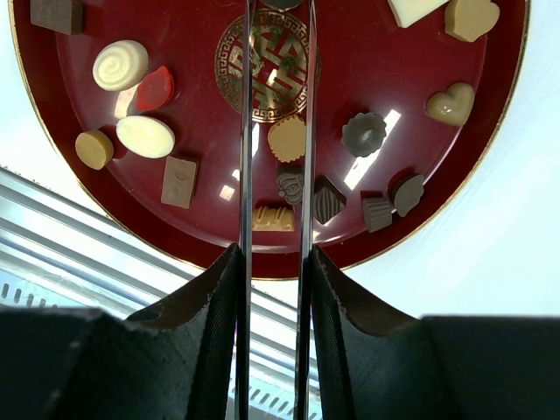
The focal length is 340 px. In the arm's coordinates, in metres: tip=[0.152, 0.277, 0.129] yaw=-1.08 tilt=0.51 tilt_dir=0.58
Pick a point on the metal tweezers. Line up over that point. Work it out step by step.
Metal tweezers: at (246, 238)
Going straight down, the gripper lands at: (284, 185)
Gap right in the picture ≈ -0.010 m
Gap up in the picture ≈ 0.011 m, ignoring height (the point only appears below the landing spot because of the viewpoint)
Picture right, in the arm's axes = (cos(yaw), sin(yaw)) = (cos(-1.08), sin(-1.08)) = (0.471, -0.882)
Picture up, in the arm's axes = (-sin(yaw), cos(yaw)) = (0.882, 0.471)
Move = gap right × picture right + gap up × picture up = -0.010 × (0.471, -0.882) + 0.011 × (0.882, 0.471) = (0.005, 0.014) m
Goal = tip + move = (0.152, 0.277) + (0.005, 0.014) = (0.157, 0.291) m
Distance to move = √(0.005² + 0.014²) = 0.015 m
Already lined up (within 0.02 m)? 0.015 < 0.02, so yes
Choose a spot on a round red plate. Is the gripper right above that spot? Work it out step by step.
Round red plate: at (381, 69)
Going straight down, the gripper lands at: (284, 185)
Gap right in the picture ≈ 0.063 m
Gap up in the picture ≈ 0.077 m
Picture right, in the arm's axes = (cos(yaw), sin(yaw)) = (cos(-1.08), sin(-1.08)) = (0.471, -0.882)
Picture up, in the arm's axes = (-sin(yaw), cos(yaw)) = (0.882, 0.471)
Move = gap right × picture right + gap up × picture up = 0.063 × (0.471, -0.882) + 0.077 × (0.882, 0.471) = (0.098, -0.019) m
Goal = tip + move = (0.152, 0.277) + (0.098, -0.019) = (0.250, 0.258) m
Distance to move = √(0.098² + (-0.019)²) = 0.100 m
Lined up (within 0.02 m)? 0.100 ≥ 0.02, so no
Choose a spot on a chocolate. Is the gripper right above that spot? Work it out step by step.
Chocolate: at (61, 17)
Going straight down, the gripper lands at: (284, 185)
Gap right in the picture ≈ -0.133 m
Gap up in the picture ≈ 0.104 m
Picture right, in the arm's axes = (cos(yaw), sin(yaw)) = (cos(-1.08), sin(-1.08)) = (0.471, -0.882)
Picture up, in the arm's axes = (-sin(yaw), cos(yaw)) = (0.882, 0.471)
Move = gap right × picture right + gap up × picture up = -0.133 × (0.471, -0.882) + 0.104 × (0.882, 0.471) = (0.029, 0.166) m
Goal = tip + move = (0.152, 0.277) + (0.029, 0.166) = (0.181, 0.443) m
Distance to move = √(0.029² + 0.166²) = 0.169 m
Lined up (within 0.02 m)? 0.169 ≥ 0.02, so no
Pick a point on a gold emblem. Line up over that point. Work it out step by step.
Gold emblem: at (278, 37)
Going straight down, the gripper lands at: (284, 185)
Gap right in the picture ≈ -0.005 m
Gap up in the picture ≈ 0.095 m
Picture right, in the arm's axes = (cos(yaw), sin(yaw)) = (cos(-1.08), sin(-1.08)) = (0.471, -0.882)
Picture up, in the arm's axes = (-sin(yaw), cos(yaw)) = (0.882, 0.471)
Move = gap right × picture right + gap up × picture up = -0.005 × (0.471, -0.882) + 0.095 × (0.882, 0.471) = (0.081, 0.049) m
Goal = tip + move = (0.152, 0.277) + (0.081, 0.049) = (0.233, 0.326) m
Distance to move = √(0.081² + 0.049²) = 0.095 m
Already lined up (within 0.02 m)? 0.095 ≥ 0.02, so no
